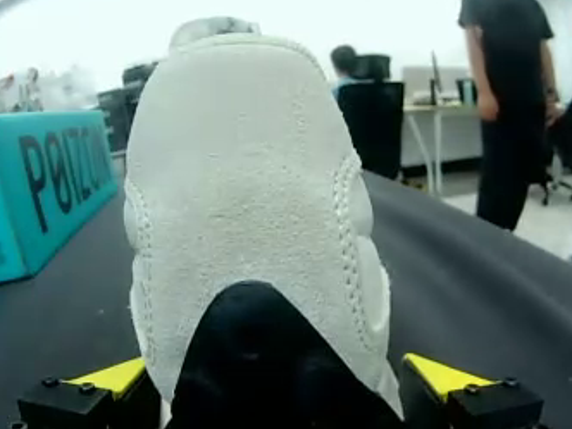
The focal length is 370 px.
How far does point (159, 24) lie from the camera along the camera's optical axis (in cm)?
271.4

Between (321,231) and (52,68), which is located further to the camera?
(52,68)

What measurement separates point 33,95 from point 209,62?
3566 millimetres

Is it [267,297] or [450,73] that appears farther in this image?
[450,73]

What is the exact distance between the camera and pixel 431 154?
3325 mm

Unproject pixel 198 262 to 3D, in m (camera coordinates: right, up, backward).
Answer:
(-0.019, -0.011, -0.079)

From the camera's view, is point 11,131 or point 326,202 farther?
point 11,131

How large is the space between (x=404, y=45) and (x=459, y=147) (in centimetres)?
120.6

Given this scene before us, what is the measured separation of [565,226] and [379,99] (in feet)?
5.031

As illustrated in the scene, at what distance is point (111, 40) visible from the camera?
265.5cm

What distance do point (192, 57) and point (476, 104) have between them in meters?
3.420

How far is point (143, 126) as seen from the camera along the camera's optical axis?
0.281ft

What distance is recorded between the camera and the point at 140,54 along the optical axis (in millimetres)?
2746

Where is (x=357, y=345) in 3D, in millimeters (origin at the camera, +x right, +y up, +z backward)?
(16, -30, -78)

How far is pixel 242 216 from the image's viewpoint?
80mm

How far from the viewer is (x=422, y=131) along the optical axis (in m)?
3.206

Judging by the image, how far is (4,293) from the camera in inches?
9.85

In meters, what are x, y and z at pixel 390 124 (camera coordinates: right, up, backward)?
(0.618, 0.536, -2.063)

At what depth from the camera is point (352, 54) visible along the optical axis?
1.976 meters

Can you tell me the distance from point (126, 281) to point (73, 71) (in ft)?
10.026

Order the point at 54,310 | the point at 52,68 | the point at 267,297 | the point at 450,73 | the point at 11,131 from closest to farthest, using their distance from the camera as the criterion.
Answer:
1. the point at 267,297
2. the point at 54,310
3. the point at 11,131
4. the point at 52,68
5. the point at 450,73

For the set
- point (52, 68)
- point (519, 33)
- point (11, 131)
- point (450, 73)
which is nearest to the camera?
point (11, 131)

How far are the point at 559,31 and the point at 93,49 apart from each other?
5.314 meters
